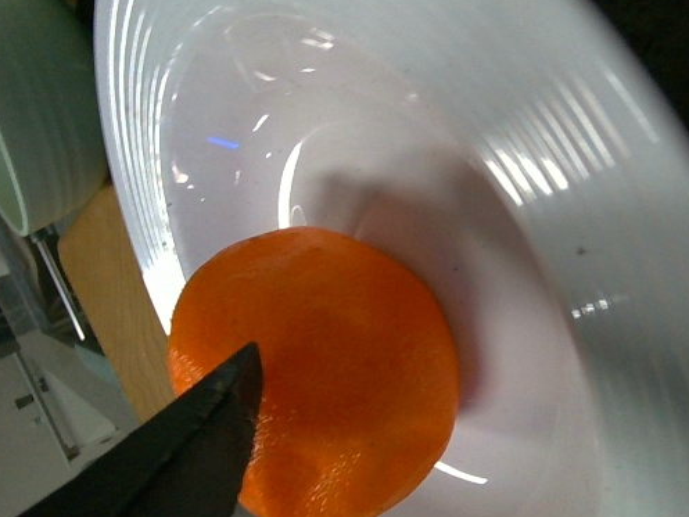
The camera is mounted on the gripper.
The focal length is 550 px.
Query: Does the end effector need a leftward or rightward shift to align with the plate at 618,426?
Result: Right.
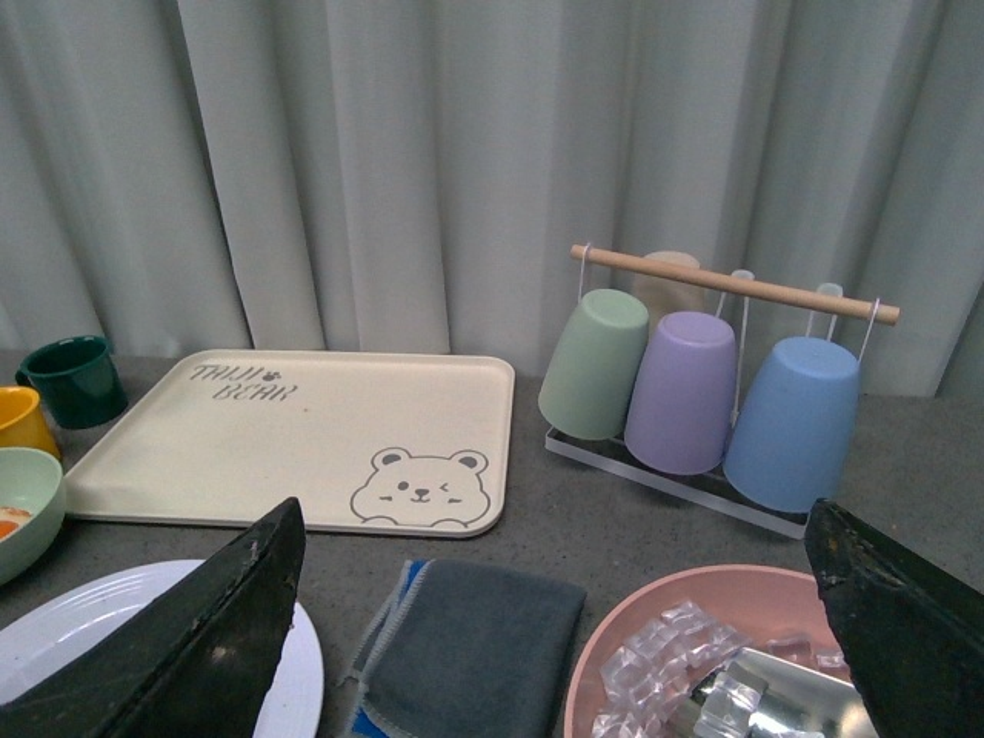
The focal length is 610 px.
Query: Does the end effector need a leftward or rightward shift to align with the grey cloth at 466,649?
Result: Left.
